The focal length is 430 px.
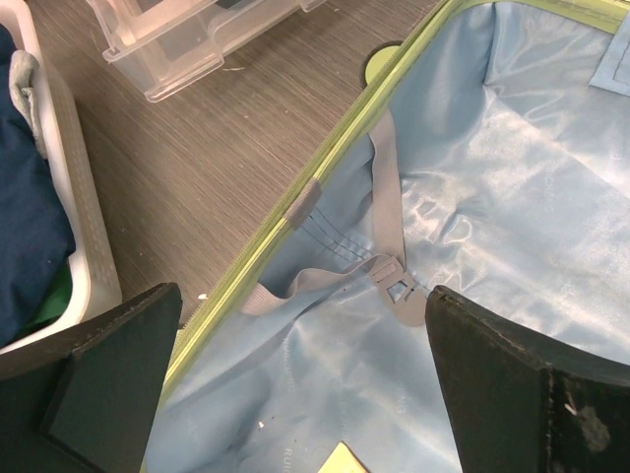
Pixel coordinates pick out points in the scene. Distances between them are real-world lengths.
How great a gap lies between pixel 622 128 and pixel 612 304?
0.128 metres

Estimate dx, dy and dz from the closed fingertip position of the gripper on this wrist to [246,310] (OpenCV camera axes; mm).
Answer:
(-39, 28, 127)

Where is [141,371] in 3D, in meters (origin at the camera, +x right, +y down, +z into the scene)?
(-0.048, 0.037, 0.115)

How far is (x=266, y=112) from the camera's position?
42.7 centimetres

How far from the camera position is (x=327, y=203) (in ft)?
0.957

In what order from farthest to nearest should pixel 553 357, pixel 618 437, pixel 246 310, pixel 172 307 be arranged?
pixel 246 310 → pixel 172 307 → pixel 553 357 → pixel 618 437

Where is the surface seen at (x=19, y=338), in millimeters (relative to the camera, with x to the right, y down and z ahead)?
(-218, 75, 306)

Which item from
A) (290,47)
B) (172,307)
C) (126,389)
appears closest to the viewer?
(126,389)

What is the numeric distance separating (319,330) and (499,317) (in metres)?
0.233

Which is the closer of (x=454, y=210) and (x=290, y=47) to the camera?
(x=454, y=210)

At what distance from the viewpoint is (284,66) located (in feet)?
1.435

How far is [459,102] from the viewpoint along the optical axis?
1.144 feet

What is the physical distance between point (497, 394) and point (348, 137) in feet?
0.660

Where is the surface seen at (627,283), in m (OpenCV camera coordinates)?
(0.230, 0.034, 0.314)

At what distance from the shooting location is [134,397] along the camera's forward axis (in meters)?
0.111

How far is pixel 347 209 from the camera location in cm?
32.5

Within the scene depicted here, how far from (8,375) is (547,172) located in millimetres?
376

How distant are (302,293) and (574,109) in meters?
0.249

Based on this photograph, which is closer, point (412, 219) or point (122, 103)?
point (412, 219)

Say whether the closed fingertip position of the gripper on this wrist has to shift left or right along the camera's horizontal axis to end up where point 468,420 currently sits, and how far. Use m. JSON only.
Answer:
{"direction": "right", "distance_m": 0.046}

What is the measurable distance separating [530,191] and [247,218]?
0.245 metres

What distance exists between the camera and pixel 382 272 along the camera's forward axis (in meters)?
0.344

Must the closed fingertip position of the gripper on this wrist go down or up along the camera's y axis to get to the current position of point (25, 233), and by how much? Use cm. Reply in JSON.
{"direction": "up", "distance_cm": 2.2}

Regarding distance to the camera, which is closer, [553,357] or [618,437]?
[618,437]

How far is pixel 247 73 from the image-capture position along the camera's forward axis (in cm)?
44.4

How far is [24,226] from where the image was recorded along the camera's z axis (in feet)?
0.981

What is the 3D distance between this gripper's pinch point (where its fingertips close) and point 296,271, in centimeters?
15.9
